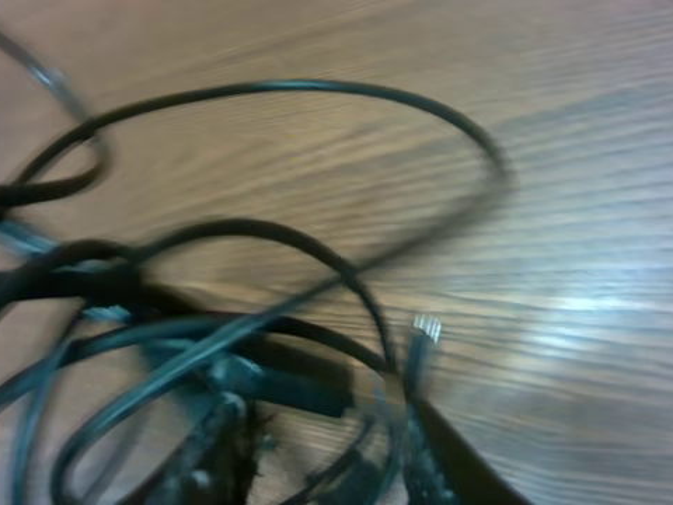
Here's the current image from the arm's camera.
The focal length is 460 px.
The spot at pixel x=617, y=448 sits 22.9 centimeters from the camera.
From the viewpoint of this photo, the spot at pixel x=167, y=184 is 42.6 centimeters away.
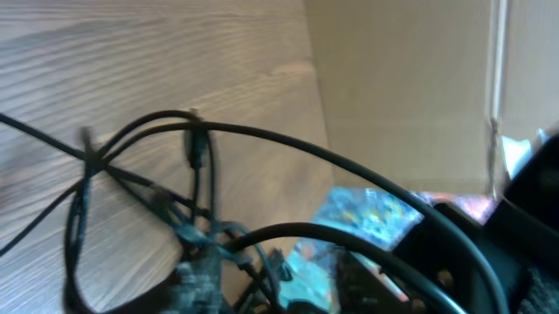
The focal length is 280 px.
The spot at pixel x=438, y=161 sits 80.8 centimeters from the camera.
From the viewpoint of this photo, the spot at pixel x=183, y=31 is 42.2 centimeters away.
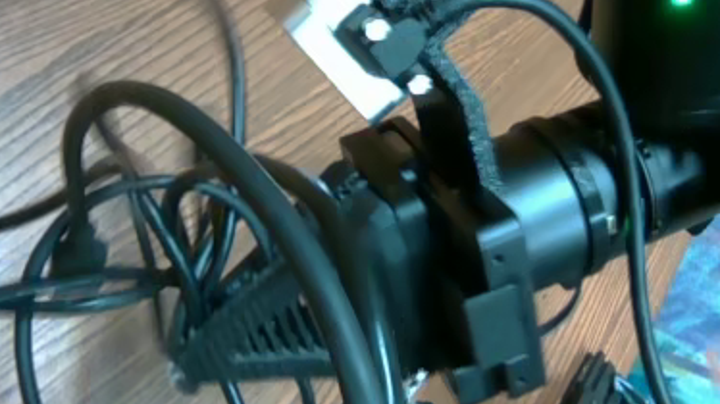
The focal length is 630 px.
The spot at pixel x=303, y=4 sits 16.2 centimeters from the camera.
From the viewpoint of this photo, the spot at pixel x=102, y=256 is 39.6 centimeters away.
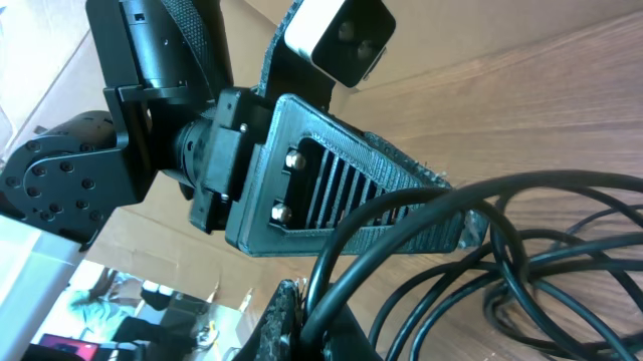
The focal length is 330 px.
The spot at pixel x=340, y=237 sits 8.9 centimeters from the camera.
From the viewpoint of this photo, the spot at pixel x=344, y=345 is 6.0 centimeters away.
